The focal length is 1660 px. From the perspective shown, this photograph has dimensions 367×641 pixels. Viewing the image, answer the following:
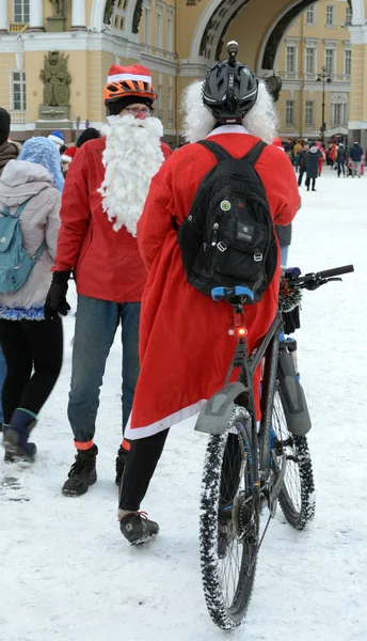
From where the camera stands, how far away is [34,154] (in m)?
8.33

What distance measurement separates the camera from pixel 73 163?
23.6 feet

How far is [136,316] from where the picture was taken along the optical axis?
23.8 ft

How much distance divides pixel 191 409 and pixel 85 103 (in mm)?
61306

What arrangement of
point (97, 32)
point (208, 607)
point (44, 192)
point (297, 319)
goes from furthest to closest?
point (97, 32), point (44, 192), point (297, 319), point (208, 607)

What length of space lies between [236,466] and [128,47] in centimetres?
6670

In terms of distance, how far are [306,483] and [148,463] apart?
2.57 ft

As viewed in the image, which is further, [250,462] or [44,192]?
[44,192]

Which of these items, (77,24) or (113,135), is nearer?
(113,135)

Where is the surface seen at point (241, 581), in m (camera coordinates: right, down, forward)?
(0.19, 0.86, 5.48)

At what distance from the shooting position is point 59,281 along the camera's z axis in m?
7.24

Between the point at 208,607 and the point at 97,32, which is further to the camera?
the point at 97,32

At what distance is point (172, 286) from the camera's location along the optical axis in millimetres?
5587

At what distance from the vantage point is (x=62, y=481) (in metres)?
7.71

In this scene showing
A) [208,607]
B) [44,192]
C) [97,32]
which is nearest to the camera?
[208,607]

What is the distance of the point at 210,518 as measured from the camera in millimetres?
5018

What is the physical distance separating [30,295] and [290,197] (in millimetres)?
2609

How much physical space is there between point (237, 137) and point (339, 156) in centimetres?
5645

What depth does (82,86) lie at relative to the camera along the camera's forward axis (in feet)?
217

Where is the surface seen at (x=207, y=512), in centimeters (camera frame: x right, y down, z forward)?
(7, 58, 501)

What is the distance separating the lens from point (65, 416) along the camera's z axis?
9.61m

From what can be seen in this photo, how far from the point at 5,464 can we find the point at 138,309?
1300 mm

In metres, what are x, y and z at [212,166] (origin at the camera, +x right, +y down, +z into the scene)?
(0.10, -0.50, 5.40)
